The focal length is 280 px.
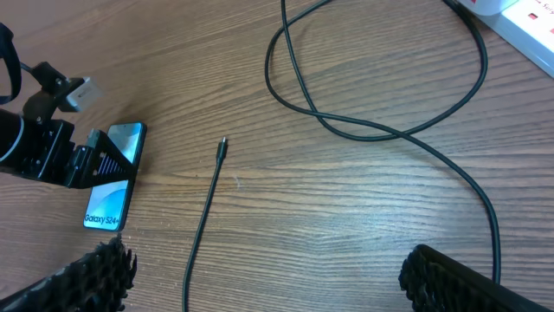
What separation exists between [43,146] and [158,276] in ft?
0.622

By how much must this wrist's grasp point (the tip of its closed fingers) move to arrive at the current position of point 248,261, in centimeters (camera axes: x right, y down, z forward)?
(-2.7, 7.8, 20.2)

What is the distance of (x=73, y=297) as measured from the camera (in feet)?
0.220

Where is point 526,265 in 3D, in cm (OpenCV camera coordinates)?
(19.2, 8.4, 21.2)

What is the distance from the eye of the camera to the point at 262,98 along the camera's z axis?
353 millimetres

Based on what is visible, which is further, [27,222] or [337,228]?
[27,222]

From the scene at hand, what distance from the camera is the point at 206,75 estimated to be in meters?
0.403

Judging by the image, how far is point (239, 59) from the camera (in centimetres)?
38.8

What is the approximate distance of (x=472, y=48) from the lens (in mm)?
274

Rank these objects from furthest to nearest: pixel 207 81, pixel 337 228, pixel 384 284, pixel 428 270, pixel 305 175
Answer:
pixel 207 81
pixel 305 175
pixel 337 228
pixel 384 284
pixel 428 270

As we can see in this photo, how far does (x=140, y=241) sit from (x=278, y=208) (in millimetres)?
193

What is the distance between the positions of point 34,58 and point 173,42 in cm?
42.4

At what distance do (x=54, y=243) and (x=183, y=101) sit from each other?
0.293 metres

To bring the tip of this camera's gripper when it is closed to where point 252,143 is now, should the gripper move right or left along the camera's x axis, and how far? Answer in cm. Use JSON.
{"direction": "left", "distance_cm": 2.6}

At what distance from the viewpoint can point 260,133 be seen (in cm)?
33.9

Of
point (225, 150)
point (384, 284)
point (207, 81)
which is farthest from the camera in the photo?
point (207, 81)

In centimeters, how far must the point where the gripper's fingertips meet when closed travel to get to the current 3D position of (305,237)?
19.5

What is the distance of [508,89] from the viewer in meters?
0.251

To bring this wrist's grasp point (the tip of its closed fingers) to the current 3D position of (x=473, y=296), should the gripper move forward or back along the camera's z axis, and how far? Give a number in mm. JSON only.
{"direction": "back", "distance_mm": 28}

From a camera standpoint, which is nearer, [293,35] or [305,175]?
[305,175]

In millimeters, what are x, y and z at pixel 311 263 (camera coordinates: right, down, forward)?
(36, 105, 272)

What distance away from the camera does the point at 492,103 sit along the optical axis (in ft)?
0.829

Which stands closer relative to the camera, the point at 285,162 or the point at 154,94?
the point at 285,162

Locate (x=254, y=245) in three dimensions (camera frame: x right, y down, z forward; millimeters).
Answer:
(-21, 97, 299)

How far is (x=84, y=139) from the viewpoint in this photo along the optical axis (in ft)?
1.540

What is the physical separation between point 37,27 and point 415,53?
2.760 ft

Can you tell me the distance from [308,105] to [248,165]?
9.8 cm
